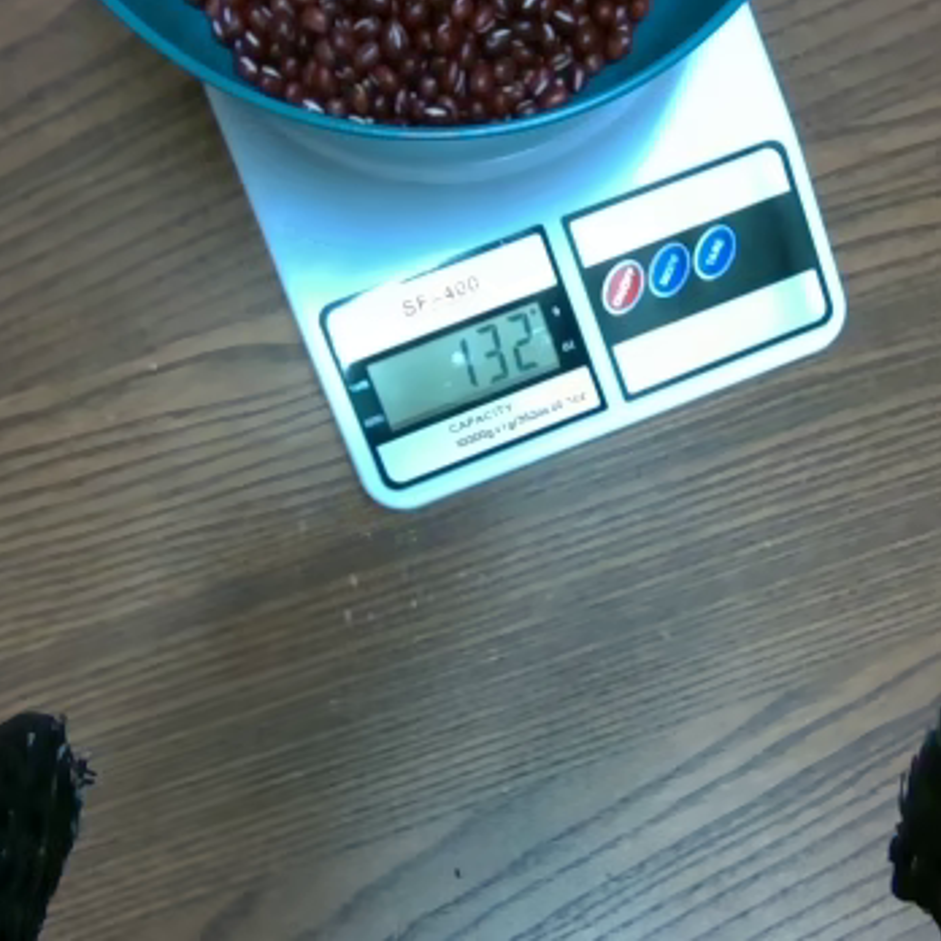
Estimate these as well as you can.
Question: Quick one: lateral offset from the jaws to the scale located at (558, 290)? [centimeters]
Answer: 1.5 centimeters right

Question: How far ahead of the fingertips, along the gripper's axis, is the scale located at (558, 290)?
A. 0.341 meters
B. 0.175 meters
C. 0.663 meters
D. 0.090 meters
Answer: B

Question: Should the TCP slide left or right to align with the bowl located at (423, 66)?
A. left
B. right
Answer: A

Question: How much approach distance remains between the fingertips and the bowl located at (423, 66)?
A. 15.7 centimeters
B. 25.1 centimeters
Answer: A

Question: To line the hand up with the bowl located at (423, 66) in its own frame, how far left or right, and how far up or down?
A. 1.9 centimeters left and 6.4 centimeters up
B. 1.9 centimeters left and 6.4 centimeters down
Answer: A

